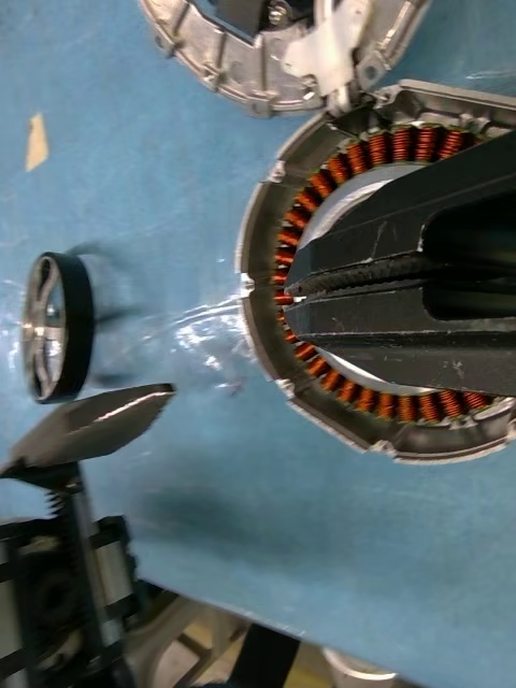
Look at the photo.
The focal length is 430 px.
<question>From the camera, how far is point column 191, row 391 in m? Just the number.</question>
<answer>0.215</answer>
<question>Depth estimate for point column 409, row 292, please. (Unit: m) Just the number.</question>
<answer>0.062</answer>
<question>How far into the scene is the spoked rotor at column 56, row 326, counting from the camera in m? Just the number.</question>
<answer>0.214</answer>
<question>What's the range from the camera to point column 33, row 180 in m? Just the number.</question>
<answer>0.257</answer>
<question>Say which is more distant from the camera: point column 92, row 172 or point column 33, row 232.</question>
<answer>point column 33, row 232</answer>
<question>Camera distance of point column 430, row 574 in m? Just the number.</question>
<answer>0.160</answer>
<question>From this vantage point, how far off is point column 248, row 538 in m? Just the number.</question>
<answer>0.215</answer>
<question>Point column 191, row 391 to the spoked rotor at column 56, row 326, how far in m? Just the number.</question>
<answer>0.076</answer>
